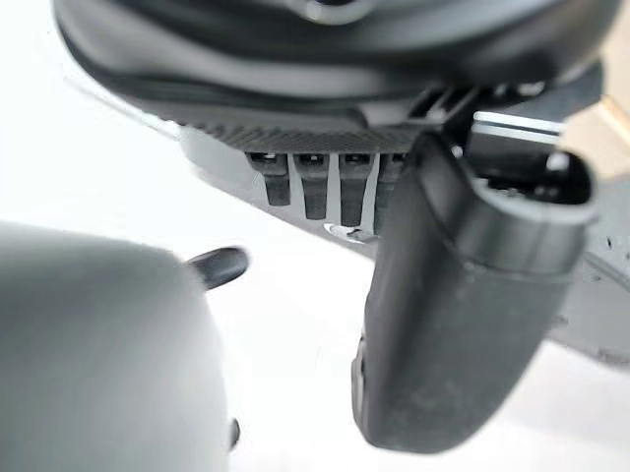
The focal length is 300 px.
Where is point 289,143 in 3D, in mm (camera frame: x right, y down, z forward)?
(-10, -25, 74)

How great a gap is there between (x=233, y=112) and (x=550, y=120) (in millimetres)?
56

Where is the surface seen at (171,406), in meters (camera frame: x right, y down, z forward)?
(-0.060, 0.061, 0.112)

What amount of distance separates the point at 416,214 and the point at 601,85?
37 mm

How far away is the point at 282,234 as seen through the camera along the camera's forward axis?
24.09 inches

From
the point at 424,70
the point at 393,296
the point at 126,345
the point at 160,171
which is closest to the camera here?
the point at 424,70

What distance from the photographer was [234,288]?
0.570 m

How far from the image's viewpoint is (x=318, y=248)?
2.065ft

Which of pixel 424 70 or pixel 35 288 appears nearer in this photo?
pixel 424 70

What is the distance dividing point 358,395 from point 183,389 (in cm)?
7.9

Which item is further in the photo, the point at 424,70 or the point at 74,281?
the point at 74,281

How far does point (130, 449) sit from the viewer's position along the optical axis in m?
0.084

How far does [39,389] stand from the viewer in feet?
0.232

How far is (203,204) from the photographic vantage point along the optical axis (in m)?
0.577

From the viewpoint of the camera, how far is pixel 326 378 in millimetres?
601

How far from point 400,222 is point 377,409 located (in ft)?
0.162

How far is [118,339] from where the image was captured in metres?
0.107

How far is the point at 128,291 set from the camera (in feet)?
0.440

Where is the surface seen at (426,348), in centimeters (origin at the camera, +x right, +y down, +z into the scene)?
(2.0, 2.2, 6.3)

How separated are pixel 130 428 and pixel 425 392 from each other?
8.7 cm

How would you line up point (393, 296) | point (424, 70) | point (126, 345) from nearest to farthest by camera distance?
point (424, 70)
point (393, 296)
point (126, 345)

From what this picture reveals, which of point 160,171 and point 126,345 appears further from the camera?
point 160,171

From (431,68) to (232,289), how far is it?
57.1 centimetres
